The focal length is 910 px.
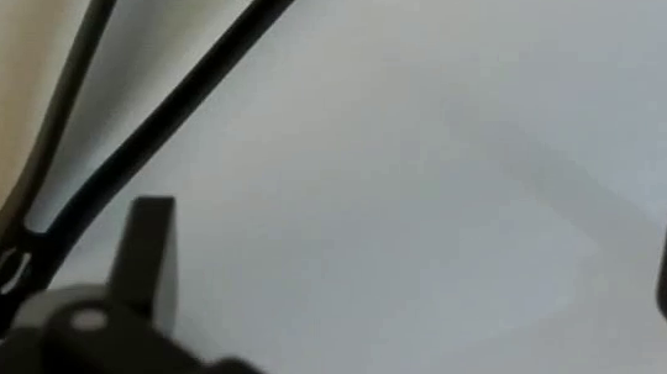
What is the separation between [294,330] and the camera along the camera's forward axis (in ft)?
1.29

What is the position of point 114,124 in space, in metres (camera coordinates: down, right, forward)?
(-0.022, -0.075, 0.304)

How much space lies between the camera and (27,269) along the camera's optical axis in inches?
11.53

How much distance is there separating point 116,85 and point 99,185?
34 mm

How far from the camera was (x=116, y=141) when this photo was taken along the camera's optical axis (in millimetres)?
308

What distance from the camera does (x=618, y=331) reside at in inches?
19.96

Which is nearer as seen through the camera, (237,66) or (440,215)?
(237,66)

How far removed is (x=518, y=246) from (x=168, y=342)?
33.7cm

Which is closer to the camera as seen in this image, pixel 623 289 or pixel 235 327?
pixel 235 327

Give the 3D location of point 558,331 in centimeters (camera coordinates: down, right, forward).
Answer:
(7.3, 11.4, 48.2)

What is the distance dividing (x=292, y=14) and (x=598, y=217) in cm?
20.8

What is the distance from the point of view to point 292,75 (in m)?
0.33

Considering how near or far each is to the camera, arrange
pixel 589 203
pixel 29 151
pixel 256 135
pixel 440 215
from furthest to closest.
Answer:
pixel 589 203 → pixel 440 215 → pixel 256 135 → pixel 29 151

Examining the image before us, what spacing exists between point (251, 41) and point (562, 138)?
17.3cm

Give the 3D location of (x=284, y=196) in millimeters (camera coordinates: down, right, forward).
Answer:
(4, -20, 355)

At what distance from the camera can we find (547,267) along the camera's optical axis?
45.1 centimetres

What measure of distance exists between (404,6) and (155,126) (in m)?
0.10

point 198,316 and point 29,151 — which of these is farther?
point 198,316

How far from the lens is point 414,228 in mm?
396

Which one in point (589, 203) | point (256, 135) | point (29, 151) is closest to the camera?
point (29, 151)

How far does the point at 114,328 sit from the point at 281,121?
0.747 feet

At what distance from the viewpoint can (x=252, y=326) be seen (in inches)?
15.01

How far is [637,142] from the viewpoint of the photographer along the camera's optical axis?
1.425 ft
